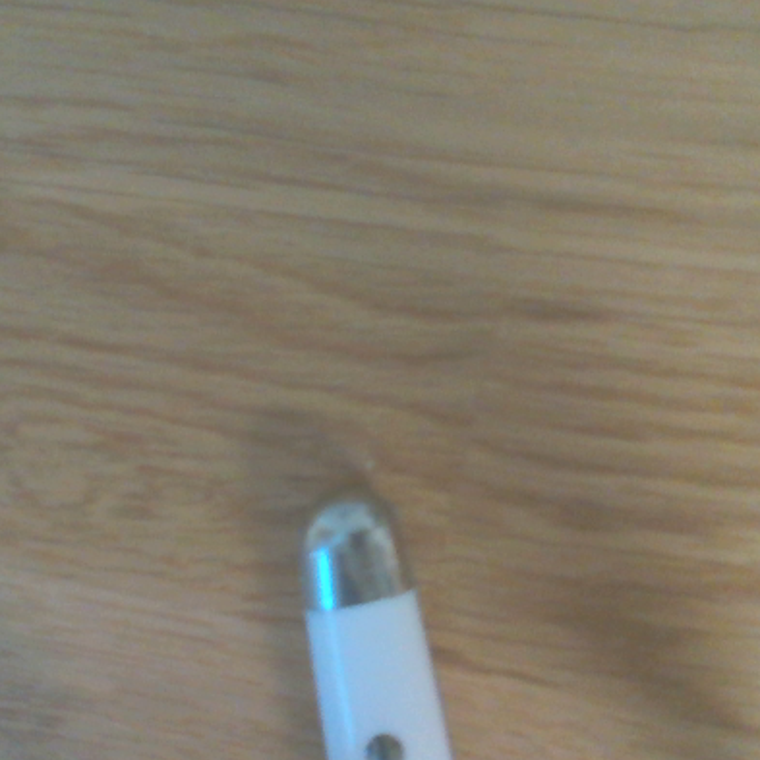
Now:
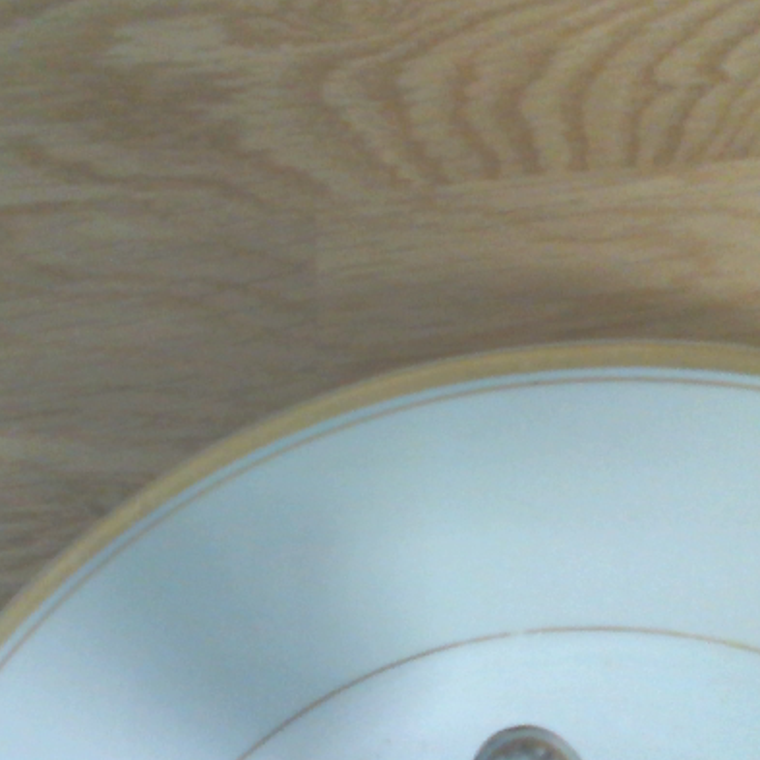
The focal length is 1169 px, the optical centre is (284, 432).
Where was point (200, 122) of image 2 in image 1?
out of view
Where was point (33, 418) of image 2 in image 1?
out of view
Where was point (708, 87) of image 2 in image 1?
out of view
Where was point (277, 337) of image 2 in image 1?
out of view
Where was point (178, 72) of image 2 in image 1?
out of view
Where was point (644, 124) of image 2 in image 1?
out of view
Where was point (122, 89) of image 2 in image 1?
out of view
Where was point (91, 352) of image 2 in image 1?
out of view
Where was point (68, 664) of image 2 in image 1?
out of view
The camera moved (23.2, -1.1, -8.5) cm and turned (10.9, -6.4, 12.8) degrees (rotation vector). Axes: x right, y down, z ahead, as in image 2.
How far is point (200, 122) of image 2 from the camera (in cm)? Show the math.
Match in image 1: out of view, so can't triangulate
Depth ≈ 21.8 cm
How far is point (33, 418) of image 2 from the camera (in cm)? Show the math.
Match in image 1: out of view, so can't triangulate
Depth ≈ 21.7 cm
